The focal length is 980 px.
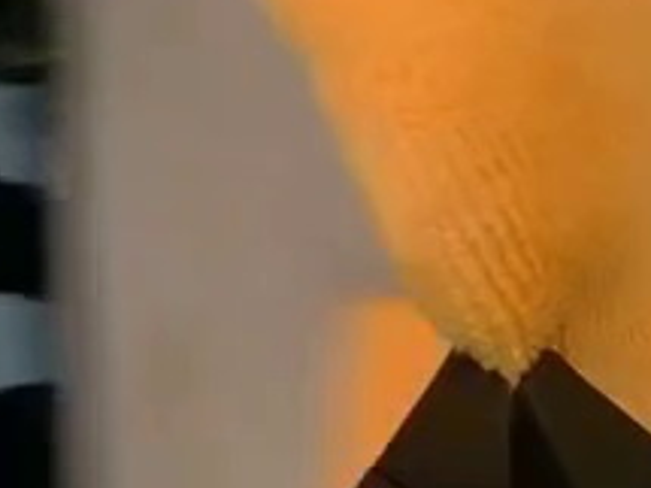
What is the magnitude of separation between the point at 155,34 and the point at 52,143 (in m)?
0.06

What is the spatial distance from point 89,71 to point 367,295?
0.514 ft

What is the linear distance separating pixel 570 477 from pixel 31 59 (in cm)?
34.7

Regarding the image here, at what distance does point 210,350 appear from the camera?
1.101ft

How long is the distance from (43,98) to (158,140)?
67 millimetres

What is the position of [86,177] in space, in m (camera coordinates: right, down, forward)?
(-0.089, -0.025, 0.381)

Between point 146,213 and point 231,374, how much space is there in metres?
0.07

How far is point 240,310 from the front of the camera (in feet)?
1.08

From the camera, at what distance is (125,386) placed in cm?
35.7

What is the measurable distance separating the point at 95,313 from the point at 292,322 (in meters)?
0.09

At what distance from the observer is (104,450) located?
14.24 inches

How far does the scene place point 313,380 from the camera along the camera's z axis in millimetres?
309

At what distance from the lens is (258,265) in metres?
0.33

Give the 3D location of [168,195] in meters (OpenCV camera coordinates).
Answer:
(-0.054, -0.017, 0.354)

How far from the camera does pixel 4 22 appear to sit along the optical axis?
376mm

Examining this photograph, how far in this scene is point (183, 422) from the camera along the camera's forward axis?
34.0 centimetres

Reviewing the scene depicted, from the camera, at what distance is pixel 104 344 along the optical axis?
14.39 inches

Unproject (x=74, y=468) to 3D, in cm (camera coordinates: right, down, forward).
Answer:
(-9.0, 8.1, 36.9)
